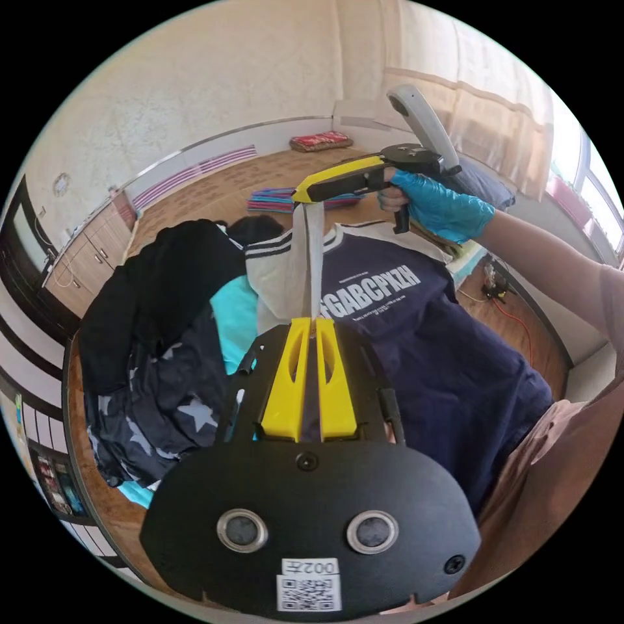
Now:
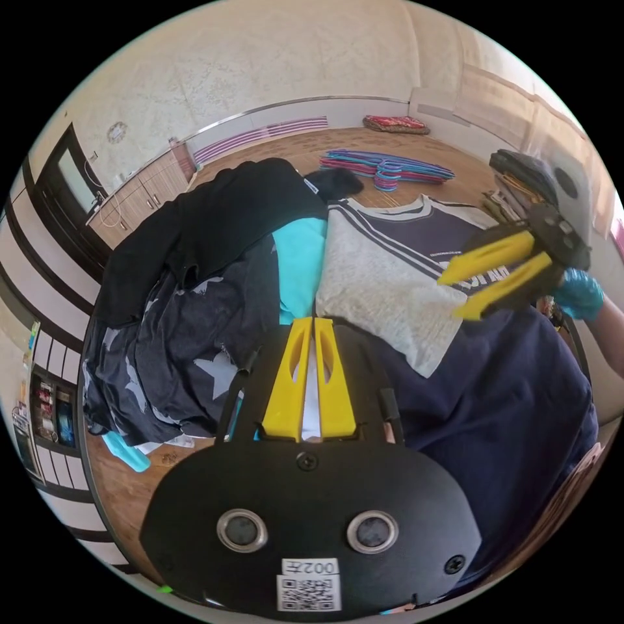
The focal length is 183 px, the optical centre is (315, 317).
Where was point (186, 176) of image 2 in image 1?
[128, 225]
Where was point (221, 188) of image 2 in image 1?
[162, 256]
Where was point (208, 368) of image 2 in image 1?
[188, 410]
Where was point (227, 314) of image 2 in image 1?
[192, 370]
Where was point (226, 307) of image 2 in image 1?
[189, 366]
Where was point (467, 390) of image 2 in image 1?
hidden
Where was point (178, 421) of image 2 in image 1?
[177, 454]
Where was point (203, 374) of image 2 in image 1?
[186, 416]
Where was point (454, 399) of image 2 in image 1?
hidden
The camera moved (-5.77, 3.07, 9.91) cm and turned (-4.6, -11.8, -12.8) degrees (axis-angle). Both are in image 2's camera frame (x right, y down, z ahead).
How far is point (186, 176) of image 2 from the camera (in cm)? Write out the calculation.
Same point in image 1: (128, 225)
Lens distortion: too large to triangulate
Estimated depth ≈ 103.3 cm
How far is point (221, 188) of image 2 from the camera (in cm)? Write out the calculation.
Same point in image 1: (162, 256)
Lens distortion: too large to triangulate
Estimated depth ≈ 36.5 cm
